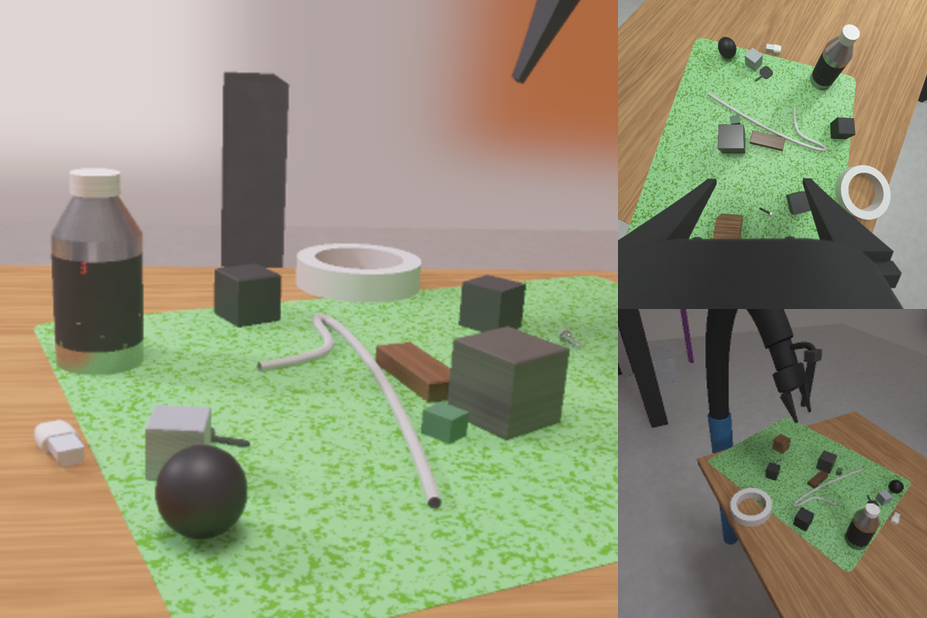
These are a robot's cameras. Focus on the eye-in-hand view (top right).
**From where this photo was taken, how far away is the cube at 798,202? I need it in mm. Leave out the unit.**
285

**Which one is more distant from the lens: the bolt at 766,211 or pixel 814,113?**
pixel 814,113

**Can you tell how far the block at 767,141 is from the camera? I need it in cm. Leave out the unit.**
32.2

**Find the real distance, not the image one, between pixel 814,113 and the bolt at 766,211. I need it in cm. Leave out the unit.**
23.8

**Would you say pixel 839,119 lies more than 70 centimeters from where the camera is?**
no

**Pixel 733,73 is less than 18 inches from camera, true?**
yes

